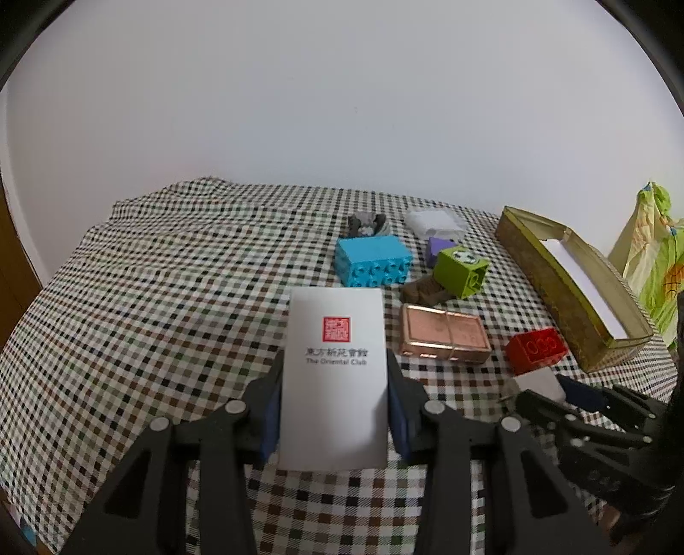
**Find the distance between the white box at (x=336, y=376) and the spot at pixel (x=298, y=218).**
approximately 27 cm

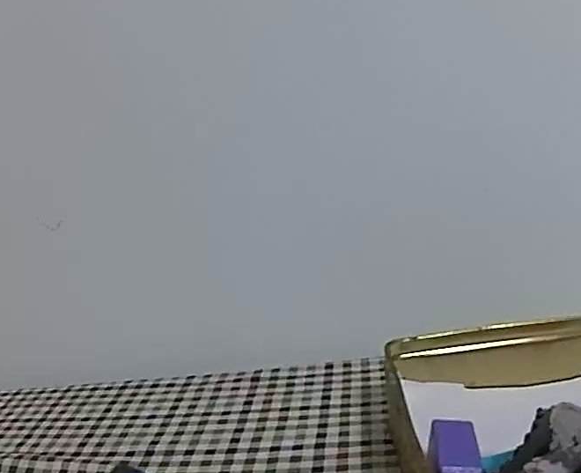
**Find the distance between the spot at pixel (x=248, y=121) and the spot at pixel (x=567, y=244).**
approximately 25 cm

